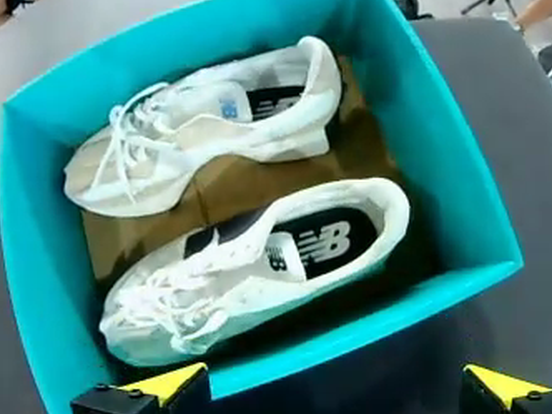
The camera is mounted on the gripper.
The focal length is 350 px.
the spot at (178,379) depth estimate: 9.8 cm
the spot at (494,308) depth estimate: 32.2 cm
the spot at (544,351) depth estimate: 30.3 cm
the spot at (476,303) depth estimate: 32.6 cm
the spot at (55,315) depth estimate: 25.2 cm
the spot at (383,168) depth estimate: 35.6 cm
